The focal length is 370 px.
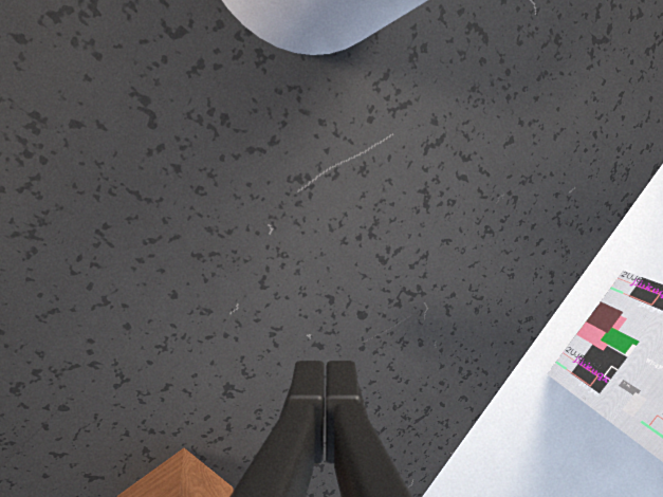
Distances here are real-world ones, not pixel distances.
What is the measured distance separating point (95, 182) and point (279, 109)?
7.4cm

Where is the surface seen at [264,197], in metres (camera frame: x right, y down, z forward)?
(-0.028, -0.021, 0.155)

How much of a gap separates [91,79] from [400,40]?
0.116 metres

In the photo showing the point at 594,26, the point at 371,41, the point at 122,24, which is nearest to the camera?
the point at 122,24

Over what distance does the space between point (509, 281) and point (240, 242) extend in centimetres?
14.7

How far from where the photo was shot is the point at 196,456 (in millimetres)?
185

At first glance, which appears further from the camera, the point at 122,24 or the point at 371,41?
the point at 371,41

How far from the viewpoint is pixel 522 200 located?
192mm

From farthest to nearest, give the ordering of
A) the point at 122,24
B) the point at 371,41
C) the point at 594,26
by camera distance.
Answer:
the point at 594,26
the point at 371,41
the point at 122,24

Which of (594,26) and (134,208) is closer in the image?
(134,208)

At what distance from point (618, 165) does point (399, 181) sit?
5.12 inches

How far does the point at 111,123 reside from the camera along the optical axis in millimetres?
133

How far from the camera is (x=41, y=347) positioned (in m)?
0.149

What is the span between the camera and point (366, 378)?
19.9 centimetres

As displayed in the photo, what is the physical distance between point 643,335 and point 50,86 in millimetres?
1892

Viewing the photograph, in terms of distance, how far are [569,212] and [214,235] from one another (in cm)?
18.6

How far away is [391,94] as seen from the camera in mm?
157

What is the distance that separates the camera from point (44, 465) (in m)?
0.165

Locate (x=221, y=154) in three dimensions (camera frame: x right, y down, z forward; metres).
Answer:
(-0.043, -0.037, 0.146)

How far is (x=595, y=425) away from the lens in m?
1.907

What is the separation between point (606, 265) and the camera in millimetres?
1574

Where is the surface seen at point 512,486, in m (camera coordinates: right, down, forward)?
(0.910, 1.201, 1.869)
